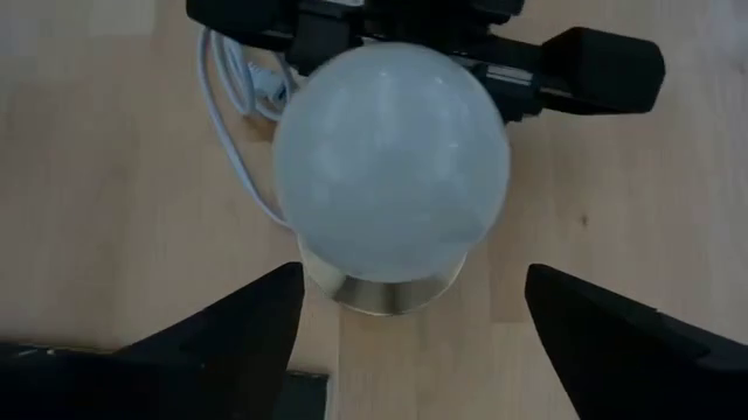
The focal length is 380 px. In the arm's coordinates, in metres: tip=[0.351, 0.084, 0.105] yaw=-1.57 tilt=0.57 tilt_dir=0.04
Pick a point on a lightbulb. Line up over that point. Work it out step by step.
Lightbulb: pixel (392, 158)
Spot straight below the gripper: (412, 277)
Offset right in the picture ≈ -0.006 m
Offset up in the picture ≈ 0.025 m
Picture right, in the arm's axes = (cos(yaw), sin(yaw)) = (cos(-1.57), sin(-1.57)) = (0.001, -1.000)
Picture up, in the arm's axes = (-sin(yaw), cos(yaw)) = (1.000, 0.001)
Move = offset right × picture right + offset up × picture up = -0.006 × (0.001, -1.000) + 0.025 × (1.000, 0.001) = (0.025, 0.006) m
New position = tip + move = (0.351, 0.084) + (0.025, 0.006) = (0.376, 0.090) m
Distance to move = √(0.025² + 0.006²) = 0.026 m
Lined up already (within 0.02 m)? 0.026 ≥ 0.02, so no
